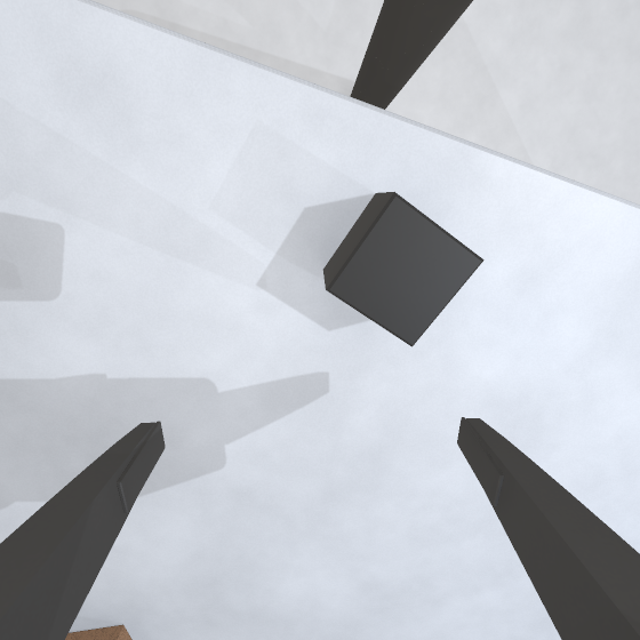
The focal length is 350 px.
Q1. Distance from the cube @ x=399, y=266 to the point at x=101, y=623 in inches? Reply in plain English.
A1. The Euclidean distance from the point at x=101, y=623 to the cube @ x=399, y=266 measures 11.2 in.

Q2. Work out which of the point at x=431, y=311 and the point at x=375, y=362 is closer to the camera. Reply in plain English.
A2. Between the point at x=375, y=362 and the point at x=431, y=311, the nearer to the camera turns out to be the point at x=431, y=311.

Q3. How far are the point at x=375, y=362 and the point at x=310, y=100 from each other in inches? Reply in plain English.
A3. As the crow flies, the point at x=375, y=362 to the point at x=310, y=100 is 4.3 in.

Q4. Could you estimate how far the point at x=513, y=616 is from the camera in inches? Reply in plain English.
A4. The point at x=513, y=616 has a depth from the camera of 8.8 in.

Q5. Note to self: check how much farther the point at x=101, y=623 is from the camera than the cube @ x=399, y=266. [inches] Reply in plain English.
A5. The extra depth of the point at x=101, y=623 over the cube @ x=399, y=266 is 4.3 in.

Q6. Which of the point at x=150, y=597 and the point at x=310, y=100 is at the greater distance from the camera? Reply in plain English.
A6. Between the point at x=150, y=597 and the point at x=310, y=100, the object deeper in the scene is the point at x=150, y=597.

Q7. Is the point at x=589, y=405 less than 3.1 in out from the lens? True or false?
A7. False.

